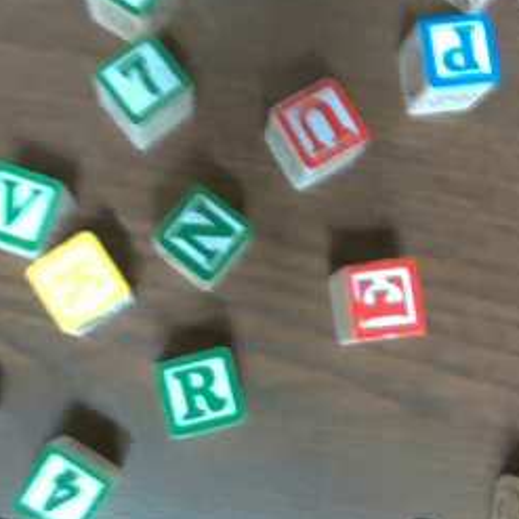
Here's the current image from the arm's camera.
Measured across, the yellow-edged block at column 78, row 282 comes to 30 mm.
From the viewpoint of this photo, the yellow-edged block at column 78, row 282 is 266 mm away.
